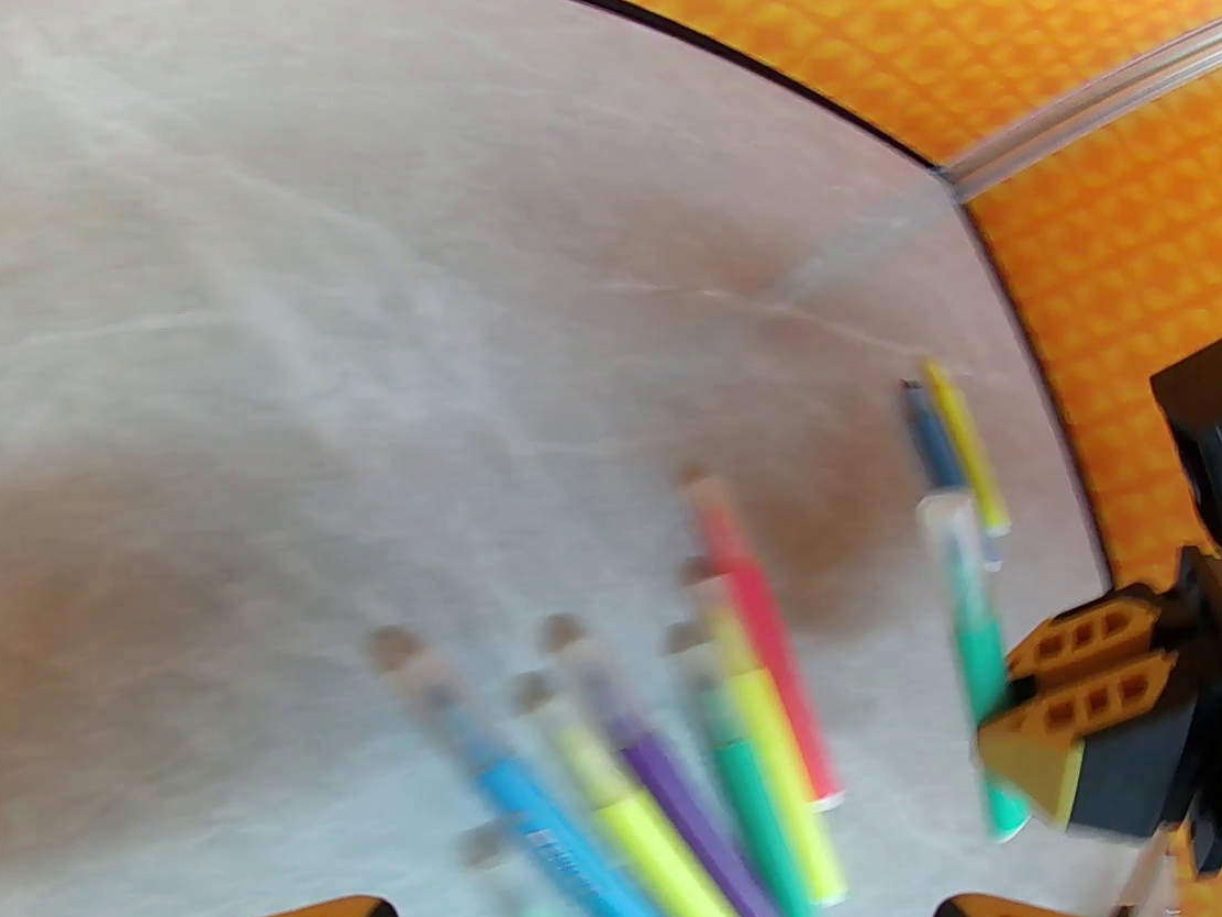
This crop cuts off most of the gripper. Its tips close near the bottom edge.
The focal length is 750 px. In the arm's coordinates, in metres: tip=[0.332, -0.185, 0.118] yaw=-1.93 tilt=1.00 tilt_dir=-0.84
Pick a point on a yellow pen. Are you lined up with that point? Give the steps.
Yellow pen: pixel (970, 448)
Where the gripper would land if lowered vertically: (368, 862)
Gap right in the picture ≈ 0.332 m
Gap up in the picture ≈ 0.226 m
Picture right, in the arm's axes = (cos(yaw), sin(yaw)) = (cos(-1.93), sin(-1.93)) = (-0.352, -0.936)
Picture up, in the arm's axes = (-sin(yaw), cos(yaw)) = (0.936, -0.352)
Move = gap right × picture right + gap up × picture up = 0.332 × (-0.352, -0.936) + 0.226 × (0.936, -0.352) = (0.095, -0.390) m
Goal = tip + move = (0.332, -0.185) + (0.095, -0.390) = (0.427, -0.575) m
Length of the move = √(0.095² + (-0.390)²) = 0.401 m
Lined up (within 0.02 m)? 0.401 ≥ 0.02, so no
